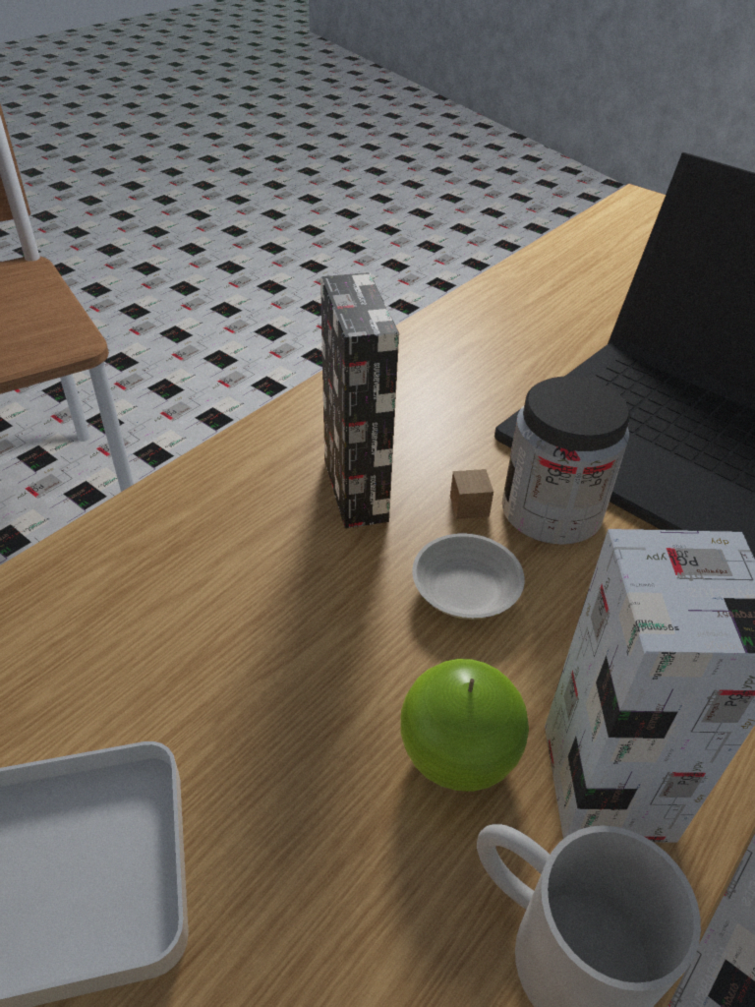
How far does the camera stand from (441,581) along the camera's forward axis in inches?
23.54

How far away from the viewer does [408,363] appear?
0.818 metres

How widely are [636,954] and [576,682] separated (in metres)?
0.140

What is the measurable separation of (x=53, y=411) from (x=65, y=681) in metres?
1.609

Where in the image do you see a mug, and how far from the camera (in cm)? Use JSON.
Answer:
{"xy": [598, 917], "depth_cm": 42.8}

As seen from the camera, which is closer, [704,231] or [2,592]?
[2,592]

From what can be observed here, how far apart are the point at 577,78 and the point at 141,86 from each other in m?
2.104

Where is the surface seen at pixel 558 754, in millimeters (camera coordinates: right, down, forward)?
(109, 150, 477)

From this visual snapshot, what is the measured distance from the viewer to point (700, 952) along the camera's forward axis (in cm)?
112.2

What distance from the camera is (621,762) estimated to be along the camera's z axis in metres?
0.399

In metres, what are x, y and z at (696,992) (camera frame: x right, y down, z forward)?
(0.435, 0.667, 1.085)

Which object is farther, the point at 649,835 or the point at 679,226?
the point at 679,226

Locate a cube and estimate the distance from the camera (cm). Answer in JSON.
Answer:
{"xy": [471, 494], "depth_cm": 63.6}

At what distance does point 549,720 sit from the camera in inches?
19.81

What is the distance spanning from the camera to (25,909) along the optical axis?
1.390 ft

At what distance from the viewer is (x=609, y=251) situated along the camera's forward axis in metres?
1.018

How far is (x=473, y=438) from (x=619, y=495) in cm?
14.3

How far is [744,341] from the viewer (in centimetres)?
74.9
